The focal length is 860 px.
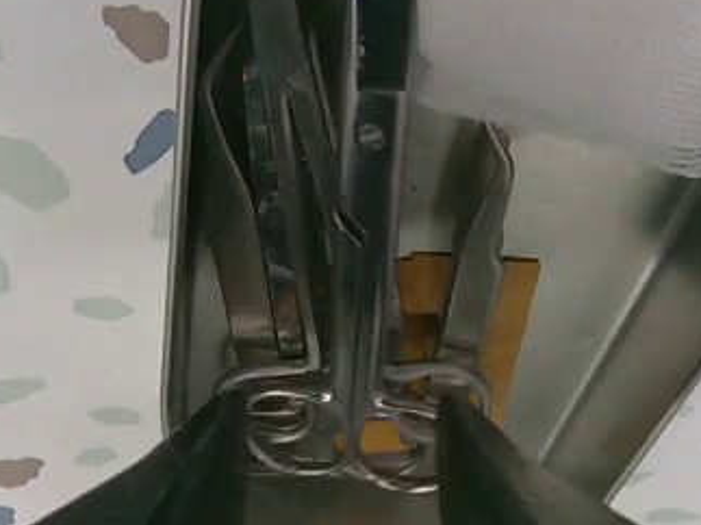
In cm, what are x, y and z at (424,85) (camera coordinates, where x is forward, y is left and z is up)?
(11.8, -1.0, 2.4)

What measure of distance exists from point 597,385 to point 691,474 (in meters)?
0.048

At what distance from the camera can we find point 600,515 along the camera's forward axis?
91mm

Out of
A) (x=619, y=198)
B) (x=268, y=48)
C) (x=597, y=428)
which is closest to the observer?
(x=268, y=48)

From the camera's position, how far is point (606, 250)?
0.526ft

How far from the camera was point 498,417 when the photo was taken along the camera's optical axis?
0.632 feet

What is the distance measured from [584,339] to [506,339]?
0.016 meters

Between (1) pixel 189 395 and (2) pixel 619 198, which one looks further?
(1) pixel 189 395

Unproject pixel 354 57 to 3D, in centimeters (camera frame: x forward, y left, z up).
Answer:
(11.7, -0.1, 2.8)

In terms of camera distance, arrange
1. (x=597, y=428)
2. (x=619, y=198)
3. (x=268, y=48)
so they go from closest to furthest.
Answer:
(x=268, y=48)
(x=619, y=198)
(x=597, y=428)

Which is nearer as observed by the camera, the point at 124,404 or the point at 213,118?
the point at 213,118

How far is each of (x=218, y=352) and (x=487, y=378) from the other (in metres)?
0.057

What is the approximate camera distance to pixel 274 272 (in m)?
0.154

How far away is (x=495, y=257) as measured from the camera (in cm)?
15.4

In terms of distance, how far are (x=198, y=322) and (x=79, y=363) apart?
0.109 feet

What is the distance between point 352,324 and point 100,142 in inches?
2.11

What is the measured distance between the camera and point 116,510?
0.299 feet

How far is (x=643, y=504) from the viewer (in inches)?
8.57

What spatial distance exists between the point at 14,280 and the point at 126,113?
49 millimetres

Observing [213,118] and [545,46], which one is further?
[213,118]

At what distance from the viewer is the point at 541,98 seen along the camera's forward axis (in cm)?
11.0

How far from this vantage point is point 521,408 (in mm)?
192

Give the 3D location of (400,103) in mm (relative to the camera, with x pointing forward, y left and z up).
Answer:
(121, -7, 22)
